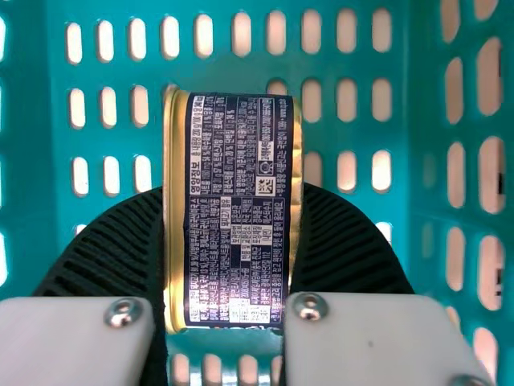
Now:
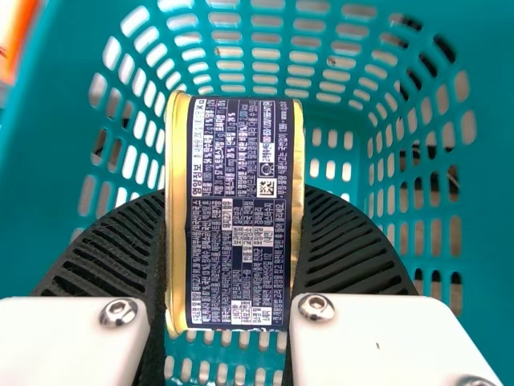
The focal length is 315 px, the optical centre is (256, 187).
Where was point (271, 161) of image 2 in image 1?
moved
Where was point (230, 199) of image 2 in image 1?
moved
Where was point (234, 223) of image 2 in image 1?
moved
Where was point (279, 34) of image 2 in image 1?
out of view
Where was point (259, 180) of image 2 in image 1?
moved
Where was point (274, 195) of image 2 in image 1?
moved
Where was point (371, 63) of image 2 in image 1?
out of view
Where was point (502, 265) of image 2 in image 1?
out of view
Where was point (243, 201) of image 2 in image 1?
moved
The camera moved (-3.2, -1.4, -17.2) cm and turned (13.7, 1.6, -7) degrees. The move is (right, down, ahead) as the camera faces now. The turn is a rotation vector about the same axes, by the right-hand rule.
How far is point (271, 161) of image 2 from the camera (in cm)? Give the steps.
Match in image 1: it moved, so can't triangulate
Depth by eye ≈ 10.8 cm
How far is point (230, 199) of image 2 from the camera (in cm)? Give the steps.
Match in image 1: it moved, so can't triangulate
Depth by eye ≈ 10.8 cm
